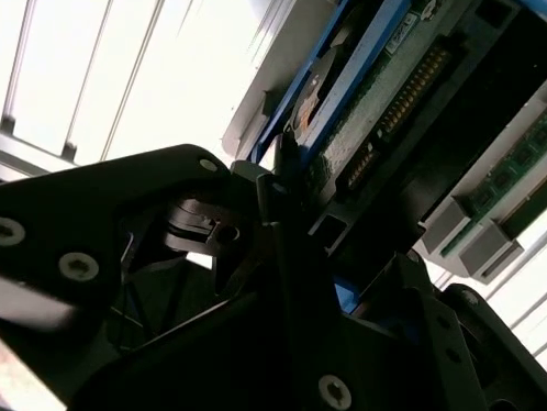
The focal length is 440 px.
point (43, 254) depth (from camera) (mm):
67
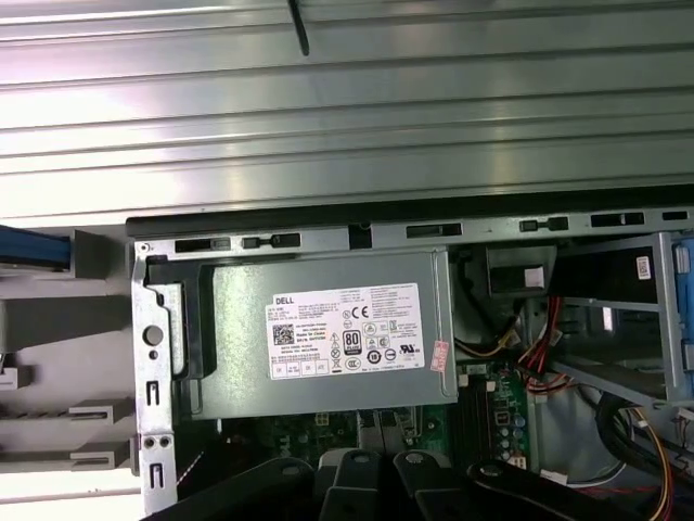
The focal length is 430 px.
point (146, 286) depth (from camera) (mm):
202
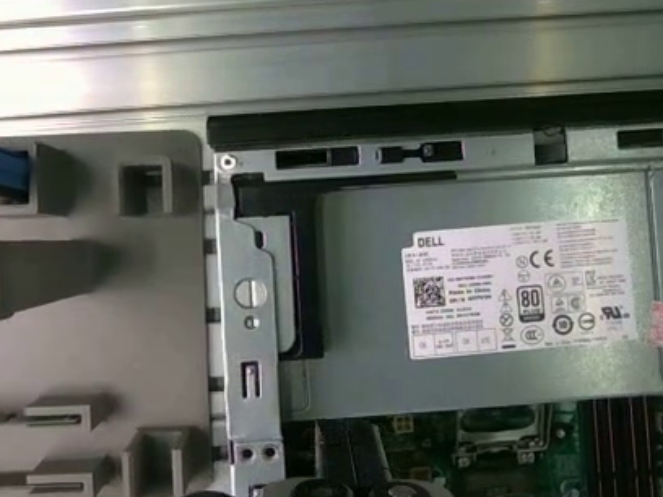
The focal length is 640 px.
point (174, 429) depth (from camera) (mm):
366
